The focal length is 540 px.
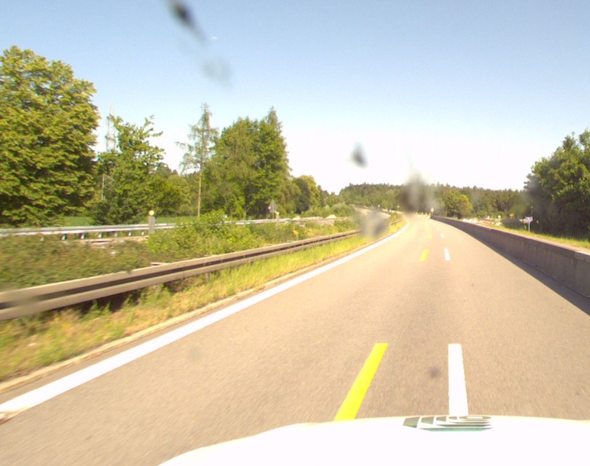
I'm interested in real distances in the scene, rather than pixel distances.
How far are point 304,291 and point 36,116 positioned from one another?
22.7 m

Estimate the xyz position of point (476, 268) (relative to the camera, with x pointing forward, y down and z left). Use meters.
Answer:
(14.21, 1.00, -4.98)

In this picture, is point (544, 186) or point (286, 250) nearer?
point (286, 250)

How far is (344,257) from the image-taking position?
19.8 metres

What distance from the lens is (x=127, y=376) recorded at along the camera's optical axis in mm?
5880

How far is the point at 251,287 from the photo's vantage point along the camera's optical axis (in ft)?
38.7

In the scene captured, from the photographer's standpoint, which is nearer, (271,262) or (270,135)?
(271,262)

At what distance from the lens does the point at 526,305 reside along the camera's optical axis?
8.34 m

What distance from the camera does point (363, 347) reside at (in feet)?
20.7

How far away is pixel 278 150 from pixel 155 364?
56407 mm

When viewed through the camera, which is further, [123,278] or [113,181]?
[113,181]

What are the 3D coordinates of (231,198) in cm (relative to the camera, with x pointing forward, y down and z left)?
(6586, -398, 652)

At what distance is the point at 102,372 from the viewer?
20.2 feet

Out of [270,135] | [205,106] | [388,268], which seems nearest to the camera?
[388,268]

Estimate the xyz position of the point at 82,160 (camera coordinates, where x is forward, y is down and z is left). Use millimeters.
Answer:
(32370, -3832, 10592)

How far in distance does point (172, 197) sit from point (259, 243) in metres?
33.9

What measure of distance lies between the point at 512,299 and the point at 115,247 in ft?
22.7

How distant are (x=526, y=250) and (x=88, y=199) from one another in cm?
2511

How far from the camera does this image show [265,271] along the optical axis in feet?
42.0

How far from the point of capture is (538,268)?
1353cm

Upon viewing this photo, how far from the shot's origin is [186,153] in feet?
164

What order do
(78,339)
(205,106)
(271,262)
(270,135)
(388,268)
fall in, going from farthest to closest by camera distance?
(270,135)
(205,106)
(388,268)
(271,262)
(78,339)

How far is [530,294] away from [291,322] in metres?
4.41
